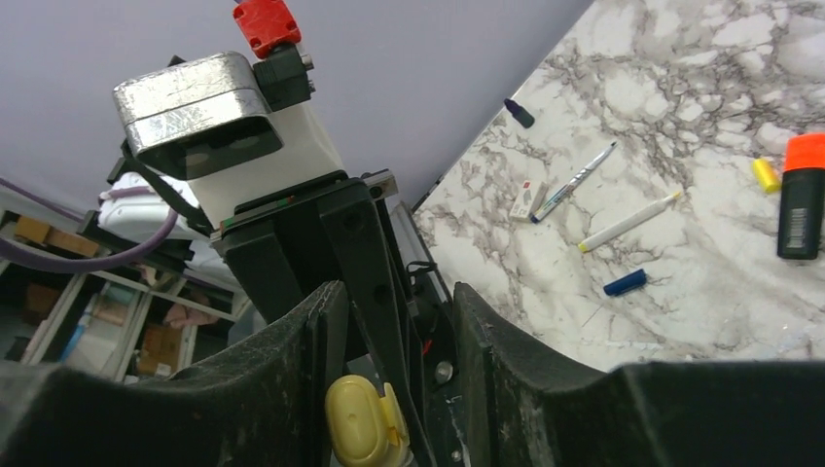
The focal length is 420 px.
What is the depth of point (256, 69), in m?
0.14
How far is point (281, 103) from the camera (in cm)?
15.2
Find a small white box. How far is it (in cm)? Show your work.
Pixel: (534, 189)
Edges: (521, 220), (536, 182)
Apparent size = sqrt((536 - 521)**2 + (220 - 182)**2) = 41 px
Actual size ~ 5.5 cm
Distance from the camera = focal length * actual size / apparent size = 420 * 5.5 / 41 = 56.3 cm
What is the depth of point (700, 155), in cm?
41.9
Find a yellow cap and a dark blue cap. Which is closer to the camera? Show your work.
Yellow cap: pixel (763, 170), depth ~ 36.1 cm
Dark blue cap: pixel (634, 279), depth ~ 40.8 cm
Depths: 36.1 < 40.8
Closer: yellow cap
